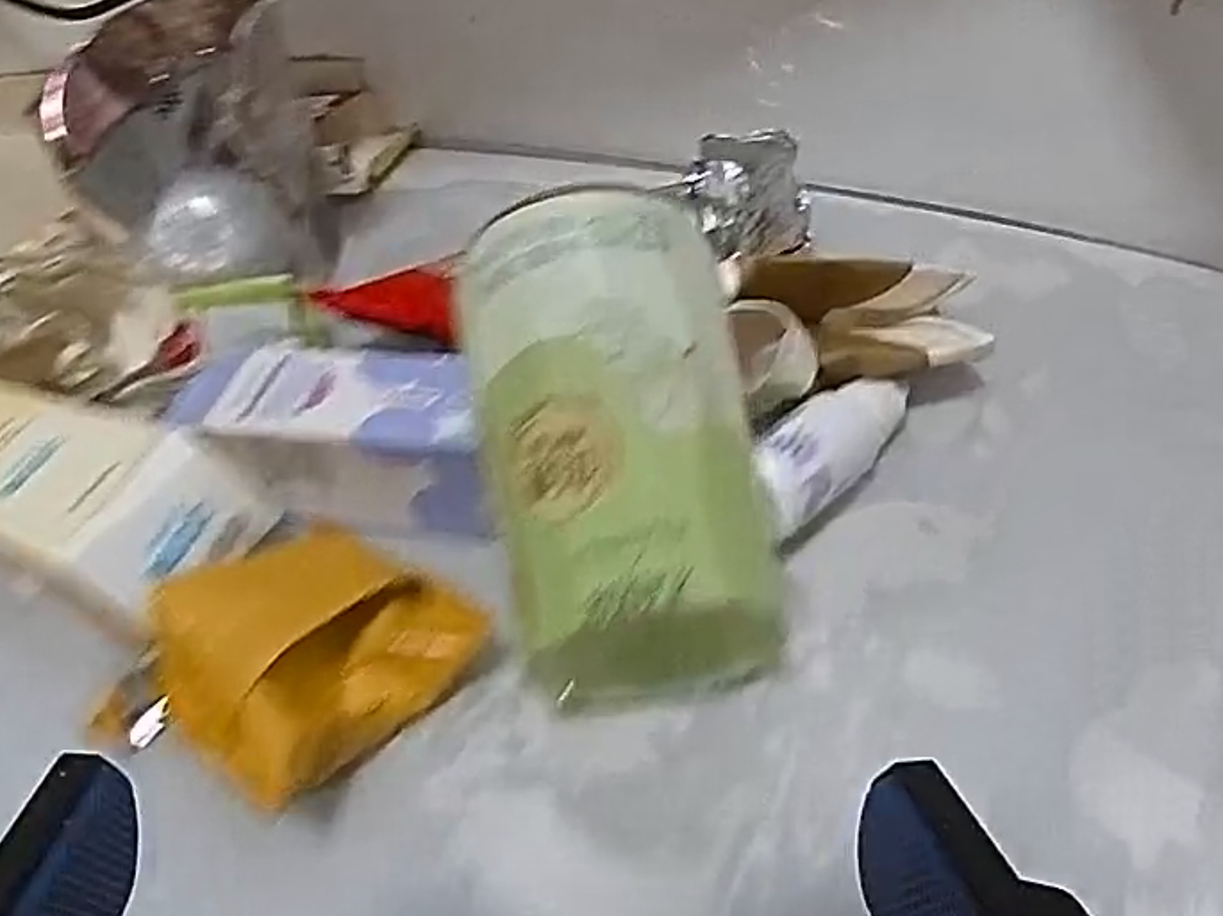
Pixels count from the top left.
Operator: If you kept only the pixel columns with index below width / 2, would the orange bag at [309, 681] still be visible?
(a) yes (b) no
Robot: a
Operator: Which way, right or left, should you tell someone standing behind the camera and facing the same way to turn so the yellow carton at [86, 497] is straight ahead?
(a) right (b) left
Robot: b
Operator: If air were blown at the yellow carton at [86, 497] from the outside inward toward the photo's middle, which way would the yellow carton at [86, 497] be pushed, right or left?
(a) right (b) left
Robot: a
